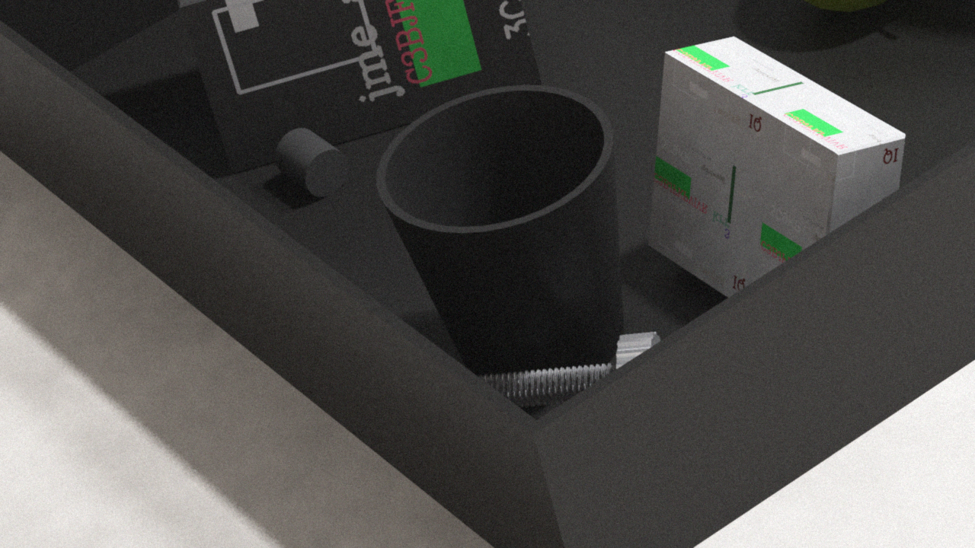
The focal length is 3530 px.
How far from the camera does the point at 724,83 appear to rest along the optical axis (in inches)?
44.33

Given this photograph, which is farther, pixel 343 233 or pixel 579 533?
pixel 343 233

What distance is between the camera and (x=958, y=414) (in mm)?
1096

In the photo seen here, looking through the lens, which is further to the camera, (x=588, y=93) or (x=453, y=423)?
(x=588, y=93)

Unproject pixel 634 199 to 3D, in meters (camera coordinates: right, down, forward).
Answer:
(0.051, -0.026, 1.215)

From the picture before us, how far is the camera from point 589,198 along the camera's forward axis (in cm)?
109.8

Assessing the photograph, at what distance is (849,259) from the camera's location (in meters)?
1.062

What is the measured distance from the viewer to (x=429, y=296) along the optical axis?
119.7cm

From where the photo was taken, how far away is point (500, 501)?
3.502 ft

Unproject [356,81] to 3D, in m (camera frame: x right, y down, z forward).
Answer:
(-0.047, -0.069, 1.265)

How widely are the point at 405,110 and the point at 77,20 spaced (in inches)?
6.00

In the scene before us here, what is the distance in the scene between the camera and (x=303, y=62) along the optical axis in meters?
1.257

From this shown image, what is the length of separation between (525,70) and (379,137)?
0.191ft

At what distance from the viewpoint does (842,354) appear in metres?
1.077

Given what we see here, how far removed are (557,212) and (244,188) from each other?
0.693 ft

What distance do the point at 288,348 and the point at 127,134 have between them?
94 mm

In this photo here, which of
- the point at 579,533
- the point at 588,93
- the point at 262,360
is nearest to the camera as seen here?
the point at 579,533
